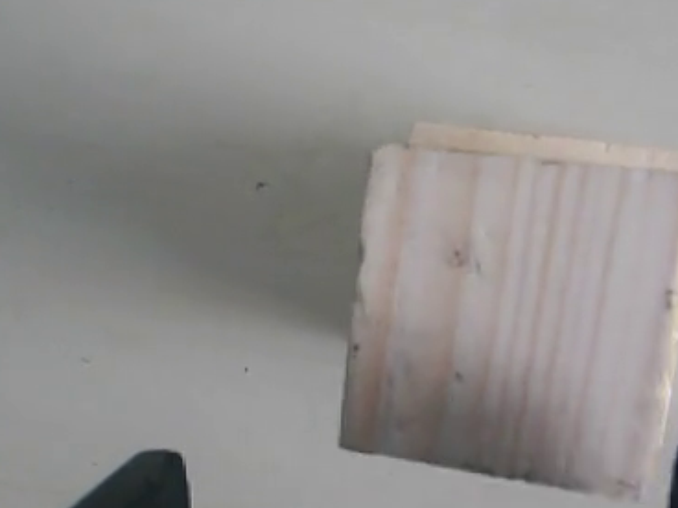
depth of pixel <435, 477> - 336 mm.
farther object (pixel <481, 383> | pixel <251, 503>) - Pixel <251, 503>.
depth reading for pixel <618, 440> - 131 mm.
